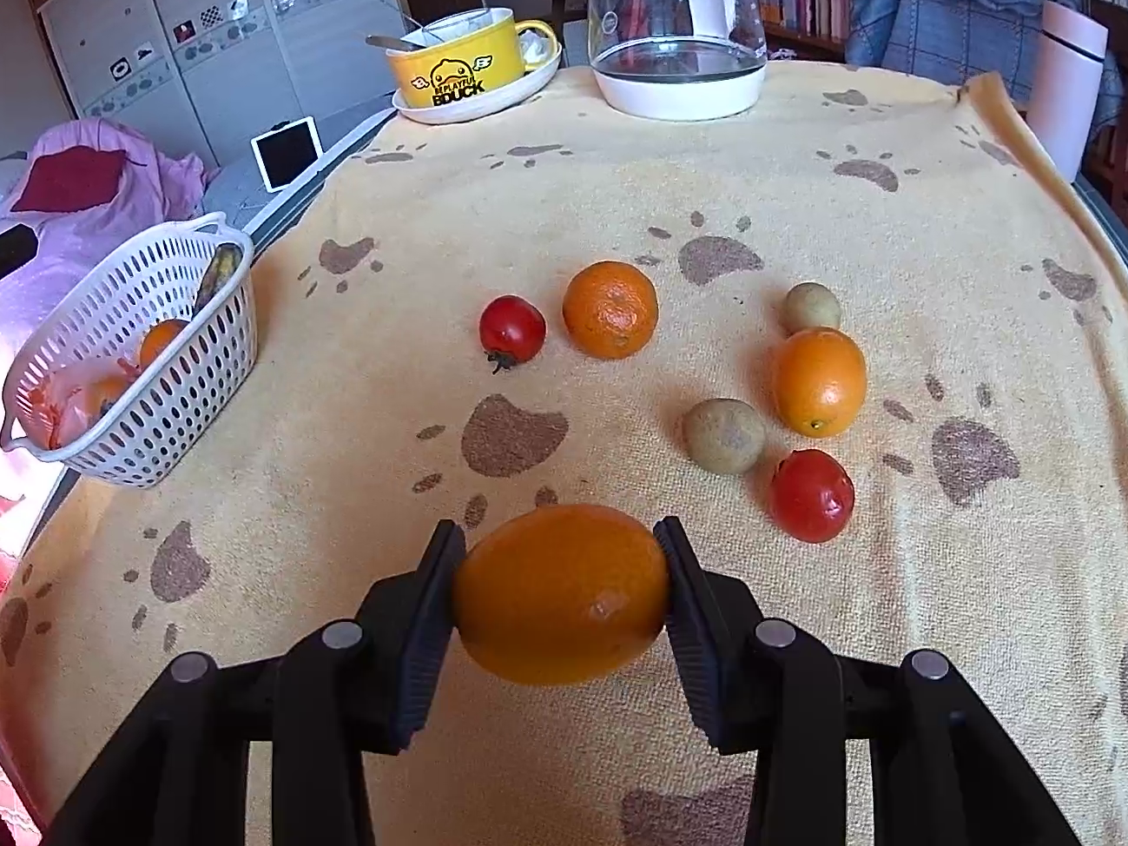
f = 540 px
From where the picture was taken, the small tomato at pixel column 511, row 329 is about 22.2 cm away.
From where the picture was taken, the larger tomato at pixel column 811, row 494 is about 14.9 cm away.
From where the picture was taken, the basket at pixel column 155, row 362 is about 18.4 cm away.
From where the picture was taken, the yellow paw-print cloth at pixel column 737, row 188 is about 29.5 cm away.
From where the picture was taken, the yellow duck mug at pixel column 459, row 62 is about 41.7 cm away.
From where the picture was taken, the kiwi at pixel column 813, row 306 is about 20.1 cm away.
